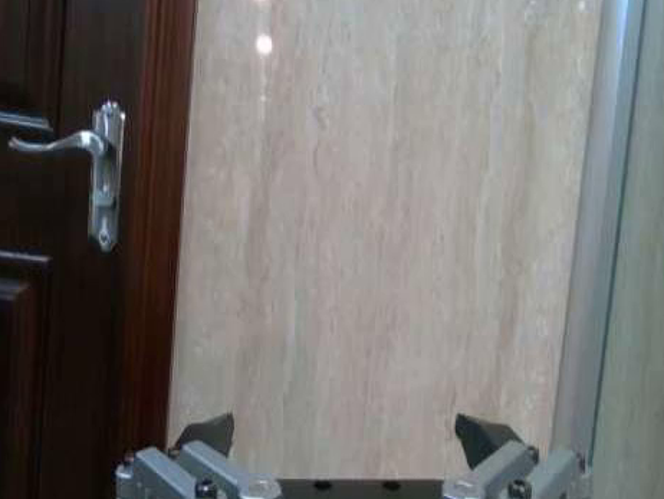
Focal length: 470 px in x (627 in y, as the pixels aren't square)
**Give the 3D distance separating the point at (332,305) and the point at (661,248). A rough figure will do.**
About 48 centimeters apart.

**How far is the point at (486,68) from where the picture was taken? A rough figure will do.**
That's 61 centimeters.

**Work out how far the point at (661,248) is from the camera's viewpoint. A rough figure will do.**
I'd estimate 67 centimeters.

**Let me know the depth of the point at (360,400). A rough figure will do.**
Approximately 60 centimeters.

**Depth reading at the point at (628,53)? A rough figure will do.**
The depth is 61 centimeters.

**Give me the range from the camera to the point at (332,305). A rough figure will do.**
Maybe 59 centimeters.

